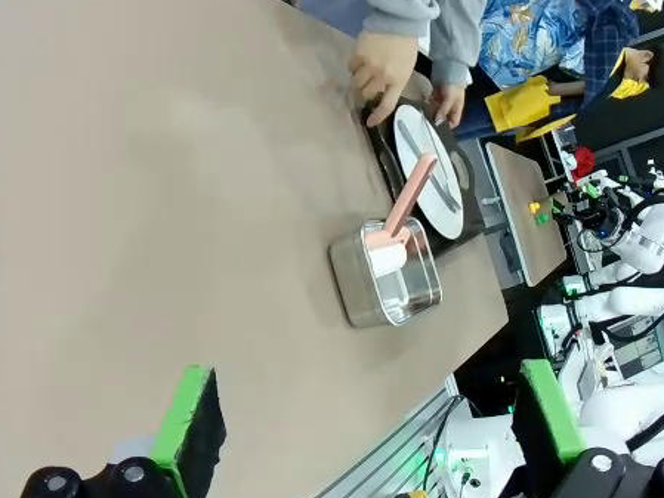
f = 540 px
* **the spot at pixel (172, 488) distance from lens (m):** 0.095
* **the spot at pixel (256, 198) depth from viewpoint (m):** 0.544
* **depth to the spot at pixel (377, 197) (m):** 0.782
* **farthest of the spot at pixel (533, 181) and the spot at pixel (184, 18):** spot at pixel (533, 181)
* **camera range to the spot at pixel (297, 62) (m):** 0.698
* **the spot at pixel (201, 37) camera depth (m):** 0.539
